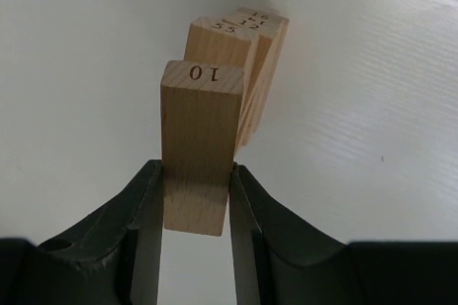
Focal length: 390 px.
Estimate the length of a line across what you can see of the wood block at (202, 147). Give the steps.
Physical span ≈ 2.3 cm
Edges: (163, 142), (233, 152)
Span in the image = sqrt((233 - 163)^2 + (152 - 142)^2) = 71 px
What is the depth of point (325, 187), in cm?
27.0
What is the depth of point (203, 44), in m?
0.149
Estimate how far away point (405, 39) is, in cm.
21.3
